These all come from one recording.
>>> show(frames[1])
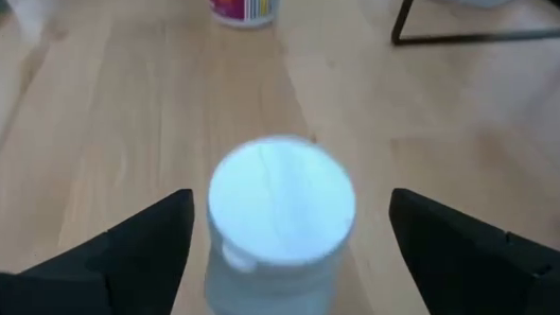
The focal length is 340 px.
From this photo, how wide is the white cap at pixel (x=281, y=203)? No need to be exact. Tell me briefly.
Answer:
That'd be about 4 cm.
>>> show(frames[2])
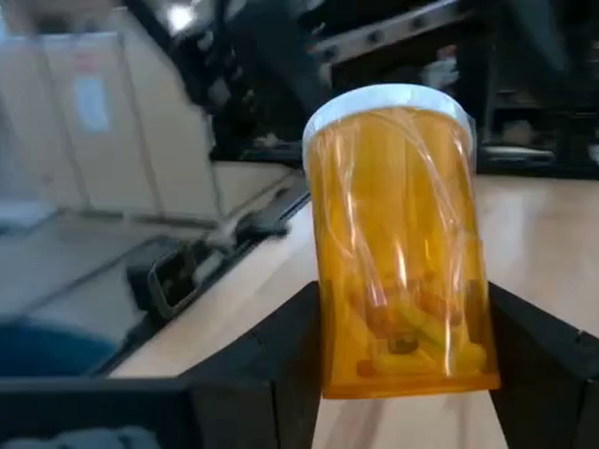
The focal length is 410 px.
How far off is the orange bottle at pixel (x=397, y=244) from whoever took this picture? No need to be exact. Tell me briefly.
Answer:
Roughly 9 cm.
